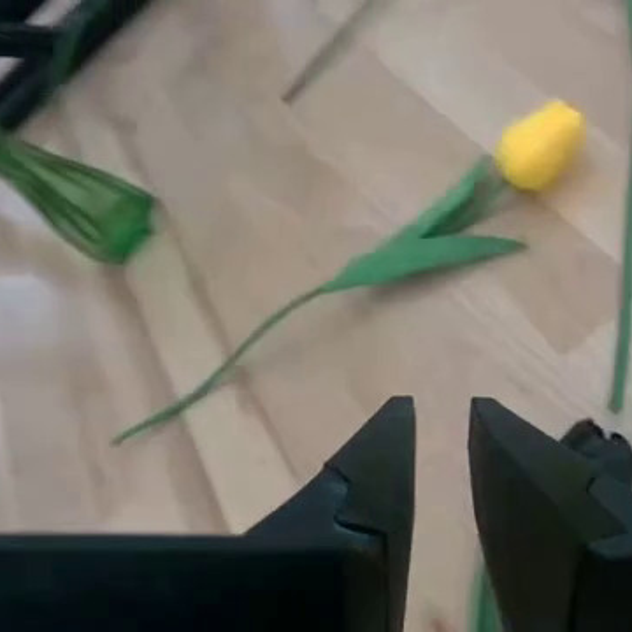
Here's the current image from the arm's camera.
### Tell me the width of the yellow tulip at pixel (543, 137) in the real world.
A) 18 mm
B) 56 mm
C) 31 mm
C)

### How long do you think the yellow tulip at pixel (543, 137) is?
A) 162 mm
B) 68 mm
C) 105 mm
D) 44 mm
D)

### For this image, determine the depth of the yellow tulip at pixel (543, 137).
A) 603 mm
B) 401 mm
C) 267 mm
C)

